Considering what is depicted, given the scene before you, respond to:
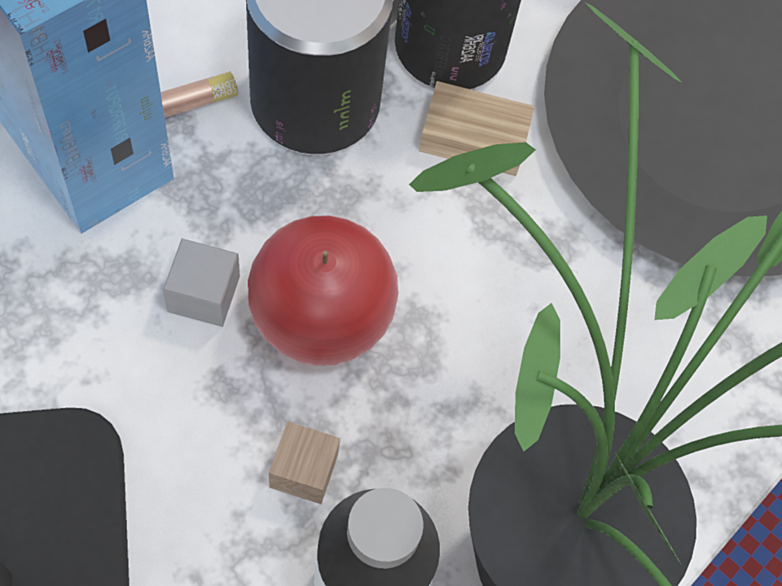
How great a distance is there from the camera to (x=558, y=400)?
2.406ft

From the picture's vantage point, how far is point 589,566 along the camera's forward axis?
0.606m

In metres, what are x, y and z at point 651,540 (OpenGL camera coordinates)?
(0.114, -0.109, -0.613)

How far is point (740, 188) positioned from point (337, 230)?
0.246 meters

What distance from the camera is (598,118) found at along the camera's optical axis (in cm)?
79.2

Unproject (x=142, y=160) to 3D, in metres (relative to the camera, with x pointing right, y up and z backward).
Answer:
(-0.130, 0.069, -0.728)

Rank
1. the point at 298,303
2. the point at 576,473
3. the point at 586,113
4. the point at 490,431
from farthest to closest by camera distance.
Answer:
the point at 586,113 > the point at 490,431 > the point at 298,303 > the point at 576,473

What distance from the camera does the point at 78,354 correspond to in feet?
2.376

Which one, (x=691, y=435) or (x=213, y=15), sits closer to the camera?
(x=691, y=435)

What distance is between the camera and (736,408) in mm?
738

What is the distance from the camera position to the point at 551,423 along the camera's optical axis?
2.069 ft

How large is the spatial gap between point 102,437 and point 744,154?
39.0 cm

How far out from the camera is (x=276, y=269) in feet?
2.233

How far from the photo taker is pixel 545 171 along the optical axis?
78.7 centimetres

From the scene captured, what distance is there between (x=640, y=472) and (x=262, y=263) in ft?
0.777

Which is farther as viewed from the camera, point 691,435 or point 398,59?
point 398,59

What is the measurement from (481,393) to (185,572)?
177 millimetres
